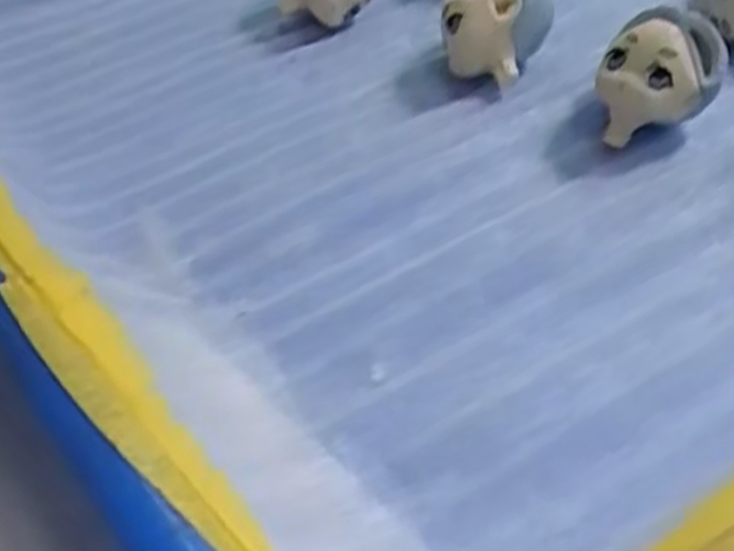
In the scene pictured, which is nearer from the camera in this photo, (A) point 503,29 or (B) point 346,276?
(B) point 346,276

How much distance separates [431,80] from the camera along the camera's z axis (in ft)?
0.77

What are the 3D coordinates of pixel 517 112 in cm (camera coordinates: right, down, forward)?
(3.3, -3.6, 22.5)

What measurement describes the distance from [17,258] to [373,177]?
83 millimetres

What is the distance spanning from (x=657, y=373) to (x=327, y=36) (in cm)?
12.0

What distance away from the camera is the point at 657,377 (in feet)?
0.58

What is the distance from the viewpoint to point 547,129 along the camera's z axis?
0.22 meters

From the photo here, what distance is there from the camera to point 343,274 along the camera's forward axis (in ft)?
0.63

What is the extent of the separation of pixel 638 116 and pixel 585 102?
0.053ft

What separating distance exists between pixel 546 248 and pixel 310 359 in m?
0.05

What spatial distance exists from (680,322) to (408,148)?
0.07 meters

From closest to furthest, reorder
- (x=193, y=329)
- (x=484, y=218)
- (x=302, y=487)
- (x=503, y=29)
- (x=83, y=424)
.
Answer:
(x=83, y=424) → (x=302, y=487) → (x=193, y=329) → (x=484, y=218) → (x=503, y=29)

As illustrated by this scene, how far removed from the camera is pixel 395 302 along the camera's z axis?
18.6 cm

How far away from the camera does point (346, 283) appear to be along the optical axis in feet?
0.62

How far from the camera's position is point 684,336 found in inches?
7.25

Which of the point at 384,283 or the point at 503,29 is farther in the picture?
the point at 503,29

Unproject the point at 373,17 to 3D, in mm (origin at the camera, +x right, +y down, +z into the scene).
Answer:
(1, -65, 256)

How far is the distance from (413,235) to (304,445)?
0.06 metres

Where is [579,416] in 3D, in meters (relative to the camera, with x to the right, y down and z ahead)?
(0.036, 0.024, 0.170)

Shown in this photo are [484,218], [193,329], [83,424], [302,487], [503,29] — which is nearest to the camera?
[83,424]

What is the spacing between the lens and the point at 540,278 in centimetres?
19.2

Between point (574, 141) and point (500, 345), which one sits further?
point (574, 141)

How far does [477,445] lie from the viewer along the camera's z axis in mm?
166
